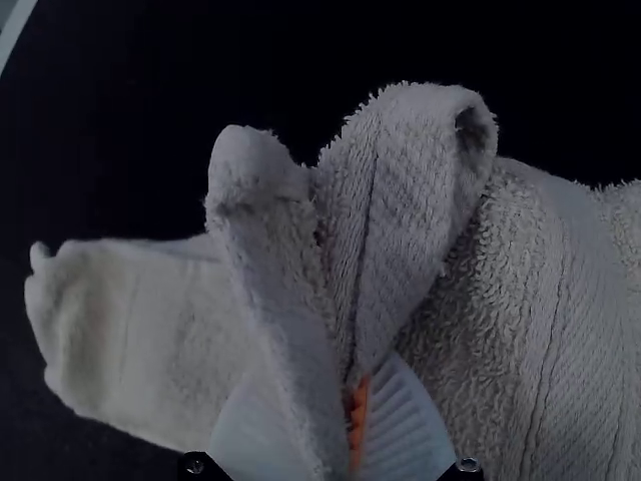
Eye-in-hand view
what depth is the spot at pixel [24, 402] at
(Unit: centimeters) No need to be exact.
30 cm
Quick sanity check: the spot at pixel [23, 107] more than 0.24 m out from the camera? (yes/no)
yes
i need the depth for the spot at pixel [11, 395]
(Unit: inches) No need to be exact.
12 in
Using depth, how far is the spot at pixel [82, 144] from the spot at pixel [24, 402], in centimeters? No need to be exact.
18 cm
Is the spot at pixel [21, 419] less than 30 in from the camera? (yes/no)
yes
